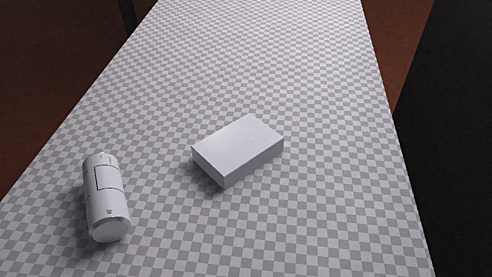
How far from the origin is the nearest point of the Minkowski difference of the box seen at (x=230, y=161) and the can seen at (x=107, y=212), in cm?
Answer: 12
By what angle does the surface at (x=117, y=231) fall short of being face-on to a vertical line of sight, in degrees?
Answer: 90
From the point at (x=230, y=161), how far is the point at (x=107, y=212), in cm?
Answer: 19
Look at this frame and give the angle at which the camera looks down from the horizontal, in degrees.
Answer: 44
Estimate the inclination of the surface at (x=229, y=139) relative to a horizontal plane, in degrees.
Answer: 0
